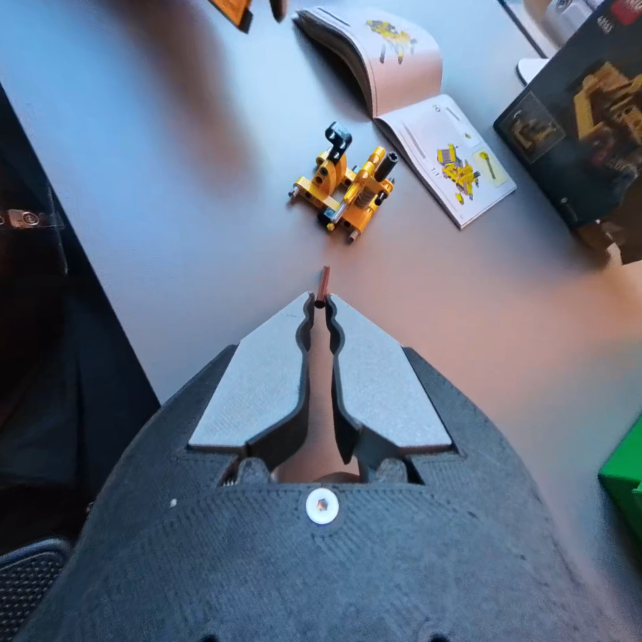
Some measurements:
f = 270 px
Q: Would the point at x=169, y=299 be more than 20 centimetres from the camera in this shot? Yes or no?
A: No.
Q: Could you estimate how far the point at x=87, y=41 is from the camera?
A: Approx. 16.8 centimetres.
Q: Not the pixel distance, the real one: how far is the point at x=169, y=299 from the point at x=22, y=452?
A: Approx. 18.4 centimetres.
